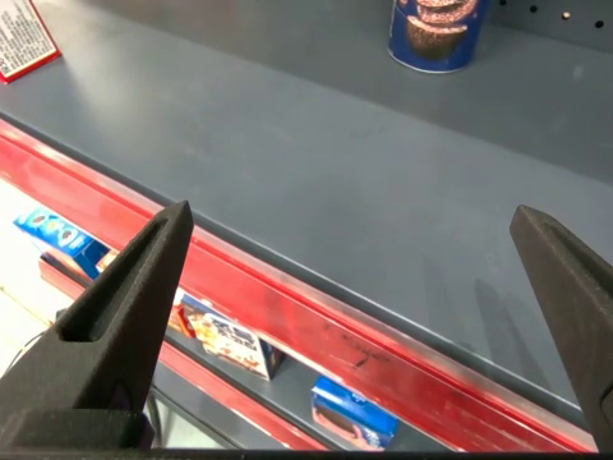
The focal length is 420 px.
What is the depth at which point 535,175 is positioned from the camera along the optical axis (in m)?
0.24

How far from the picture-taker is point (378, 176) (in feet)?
0.79

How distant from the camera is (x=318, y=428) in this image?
532mm

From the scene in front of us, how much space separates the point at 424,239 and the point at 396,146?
0.234 ft

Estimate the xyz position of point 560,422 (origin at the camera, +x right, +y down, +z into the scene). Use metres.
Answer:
(0.100, 0.076, 0.158)

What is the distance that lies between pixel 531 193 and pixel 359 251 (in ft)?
0.35

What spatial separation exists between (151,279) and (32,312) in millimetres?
1431

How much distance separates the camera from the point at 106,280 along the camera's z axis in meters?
0.09

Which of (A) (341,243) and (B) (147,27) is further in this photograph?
(B) (147,27)

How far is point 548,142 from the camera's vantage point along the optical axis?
0.25 metres

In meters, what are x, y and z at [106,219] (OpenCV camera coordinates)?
(-0.119, -0.006, 0.254)

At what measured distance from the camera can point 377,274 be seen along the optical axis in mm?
202

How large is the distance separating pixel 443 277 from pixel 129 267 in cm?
14.8

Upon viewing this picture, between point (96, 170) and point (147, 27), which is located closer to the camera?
point (96, 170)

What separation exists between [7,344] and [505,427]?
56.68 inches

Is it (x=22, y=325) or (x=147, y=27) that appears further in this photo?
(x=22, y=325)

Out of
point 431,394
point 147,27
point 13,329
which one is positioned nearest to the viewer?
point 431,394

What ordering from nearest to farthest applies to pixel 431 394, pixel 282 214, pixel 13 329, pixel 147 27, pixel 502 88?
1. pixel 431 394
2. pixel 282 214
3. pixel 502 88
4. pixel 147 27
5. pixel 13 329

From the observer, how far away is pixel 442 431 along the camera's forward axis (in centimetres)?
18.8

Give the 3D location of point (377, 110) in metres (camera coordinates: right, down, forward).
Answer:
(0.048, -0.080, 0.278)

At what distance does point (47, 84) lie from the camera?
303 mm

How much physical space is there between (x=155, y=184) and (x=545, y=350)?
0.21 m

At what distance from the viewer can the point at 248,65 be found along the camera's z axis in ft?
1.03
